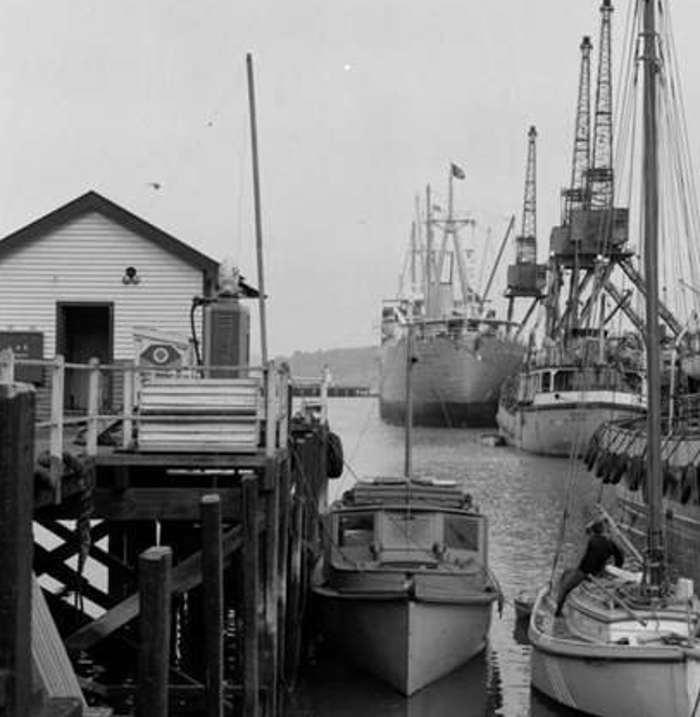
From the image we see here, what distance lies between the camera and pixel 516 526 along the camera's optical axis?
3783 cm

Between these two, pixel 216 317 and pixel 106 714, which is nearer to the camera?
pixel 106 714

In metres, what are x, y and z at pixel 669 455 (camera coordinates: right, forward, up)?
(9.05, 36.34, -2.77)

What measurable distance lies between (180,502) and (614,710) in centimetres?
517

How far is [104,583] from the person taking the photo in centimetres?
2547

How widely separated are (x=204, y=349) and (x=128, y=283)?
2.69 metres

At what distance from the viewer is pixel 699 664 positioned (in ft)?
43.7

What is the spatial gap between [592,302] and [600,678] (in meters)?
59.0

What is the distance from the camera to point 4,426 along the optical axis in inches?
199

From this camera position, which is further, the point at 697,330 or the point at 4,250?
the point at 697,330

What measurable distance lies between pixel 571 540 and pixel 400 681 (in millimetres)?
19708

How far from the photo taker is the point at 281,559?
14.8 meters

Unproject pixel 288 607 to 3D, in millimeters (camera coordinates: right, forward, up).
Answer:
(-757, 16452, -3117)

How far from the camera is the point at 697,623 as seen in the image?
14075 millimetres

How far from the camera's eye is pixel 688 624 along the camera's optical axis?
548 inches

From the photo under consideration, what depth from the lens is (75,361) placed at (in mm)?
21113

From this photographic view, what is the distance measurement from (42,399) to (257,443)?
197 inches

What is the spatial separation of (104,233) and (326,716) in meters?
9.13

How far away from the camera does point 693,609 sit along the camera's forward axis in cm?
1445

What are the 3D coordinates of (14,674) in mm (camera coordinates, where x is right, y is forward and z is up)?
(-1107, 4433, -1048)

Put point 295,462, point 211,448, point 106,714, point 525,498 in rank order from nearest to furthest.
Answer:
1. point 106,714
2. point 211,448
3. point 295,462
4. point 525,498

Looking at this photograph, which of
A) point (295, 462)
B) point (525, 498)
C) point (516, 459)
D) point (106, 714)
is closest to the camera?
point (106, 714)

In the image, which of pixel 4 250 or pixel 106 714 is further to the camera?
pixel 4 250
